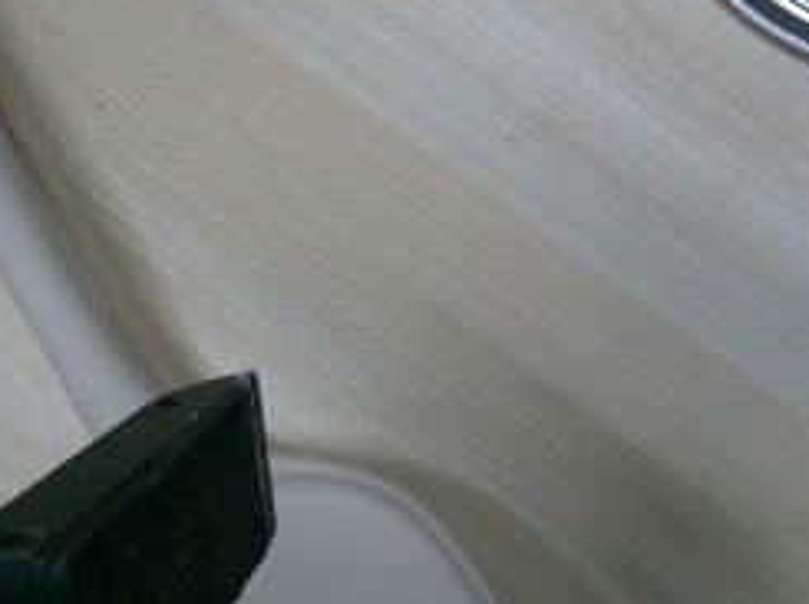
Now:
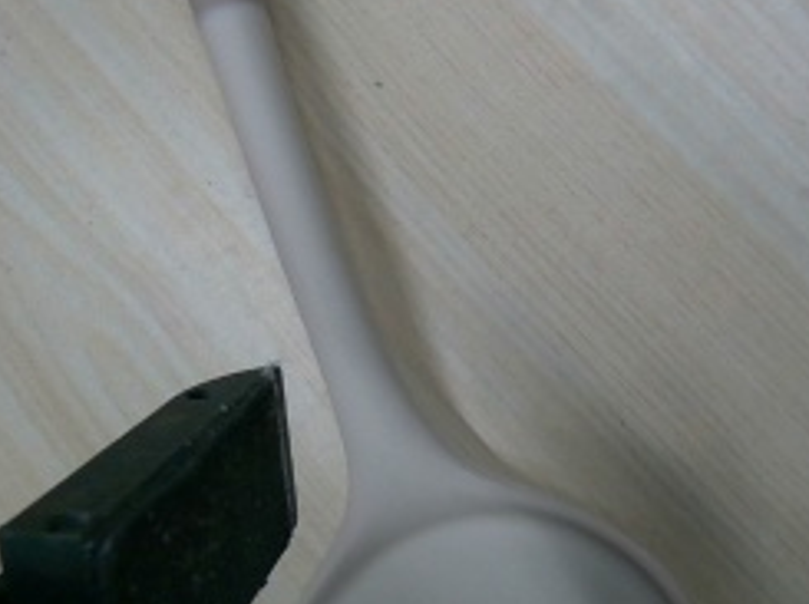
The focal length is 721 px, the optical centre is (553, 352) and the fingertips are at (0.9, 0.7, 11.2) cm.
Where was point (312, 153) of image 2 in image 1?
[39, 181]
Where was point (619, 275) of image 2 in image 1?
[354, 243]
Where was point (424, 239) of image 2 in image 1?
[165, 244]
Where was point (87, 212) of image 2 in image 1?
out of view
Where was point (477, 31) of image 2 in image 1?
[187, 44]
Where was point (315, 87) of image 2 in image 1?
[35, 119]
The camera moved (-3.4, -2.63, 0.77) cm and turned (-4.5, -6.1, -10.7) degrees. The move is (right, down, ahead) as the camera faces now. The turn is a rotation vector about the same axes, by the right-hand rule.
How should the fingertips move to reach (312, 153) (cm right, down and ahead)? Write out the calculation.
In image 1: (39, 181)
Lens distortion: small
With the camera's turn undone = (39, 181) rotated by (4.5, 6.1, 10.7) degrees = (178, 50)
Parallax in x = 178 − 312 = -134 px
Pixels from centre = 178 − 553 = -375 px
Depth = (focal length × move right − pixels from centre × move ahead) / parallax = (721 × (-3.4) − (-375) × 0.77) / (-134) = (-2451.4 − (-288.75)) / (-134) = -2162.65 / (-134) = 16.1 cm
Right of the camera = (x − centre x) × depth / focal length = (312 − 553) × 16.1 / 721 = -5.4 cm
Down from the camera = (y − centre y) × depth / focal length = (153 − 352) × 16.1 / 721 = -4.4 cm
From the fingertips = (right, down, depth) − fingertips = (-5.4, -4.4, 16.1) − (0.9, 0.7, 11.2) = (-6.3, -5.1, 4.9) cm
Between the fingers? no
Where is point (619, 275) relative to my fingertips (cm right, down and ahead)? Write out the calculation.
In image 1: (354, 243)
Lens distortion: small
With the camera's turn undone = (354, 243) rotated by (4.5, 6.1, 10.7) degrees = (460, 160)
Parallax in x = 460 − 619 = -159 px
Pixels from centre = 460 − 553 = -93 px
Depth = (focal length × move right − pixels from centre × move ahead) / parallax = (721 × (-3.4) − (-93) × 0.77) / (-159) = (-2451.4 − (-71.61)) / (-159) = -2379.79 / (-159) = 15.0 cm
Right of the camera = (x − centre x) × depth / focal length = (619 − 553) × 15.0 / 721 = 1.4 cm
Down from the camera = (y − centre y) × depth / focal length = (275 − 352) × 15.0 / 721 = -1.6 cm
From the fingertips = (right, down, depth) − fingertips = (1.4, -1.6, 15.0) − (0.9, 0.7, 11.2) = (0.5, -2.3, 3.8) cm
Between the fingers? no
